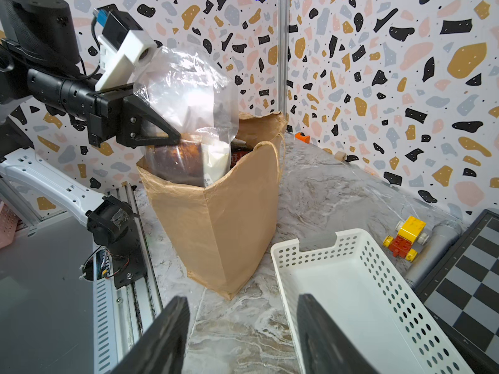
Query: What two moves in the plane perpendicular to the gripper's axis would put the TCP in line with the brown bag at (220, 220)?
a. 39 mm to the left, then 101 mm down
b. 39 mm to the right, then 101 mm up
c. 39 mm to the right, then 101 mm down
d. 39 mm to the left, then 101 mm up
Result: a
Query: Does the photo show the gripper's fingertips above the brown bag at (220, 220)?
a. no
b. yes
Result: a
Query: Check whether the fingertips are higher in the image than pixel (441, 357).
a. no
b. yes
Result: b
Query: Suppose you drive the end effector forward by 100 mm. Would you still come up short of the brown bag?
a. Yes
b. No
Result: a
